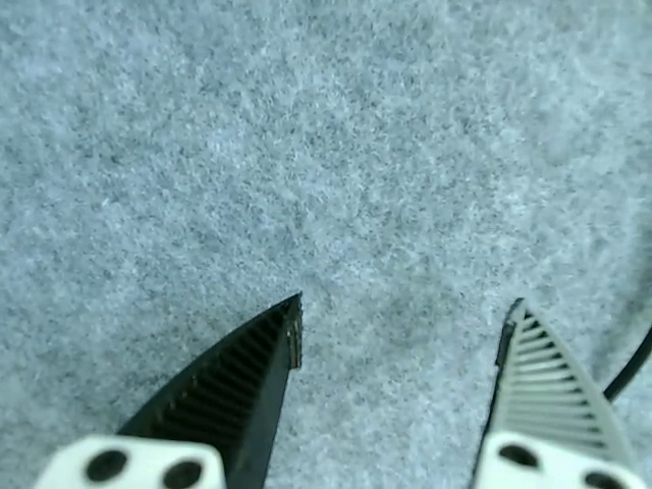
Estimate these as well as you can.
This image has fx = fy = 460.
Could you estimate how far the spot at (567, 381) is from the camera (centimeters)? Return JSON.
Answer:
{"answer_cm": 8.7}
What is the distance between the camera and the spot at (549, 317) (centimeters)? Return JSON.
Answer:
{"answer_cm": 13.5}
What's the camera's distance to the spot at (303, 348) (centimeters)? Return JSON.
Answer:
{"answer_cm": 13.5}
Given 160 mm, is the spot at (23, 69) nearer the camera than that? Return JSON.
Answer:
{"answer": true}
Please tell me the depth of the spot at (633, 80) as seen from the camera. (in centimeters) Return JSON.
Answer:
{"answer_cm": 11.9}
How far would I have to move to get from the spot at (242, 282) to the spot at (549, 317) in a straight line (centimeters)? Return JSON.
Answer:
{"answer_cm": 9.0}
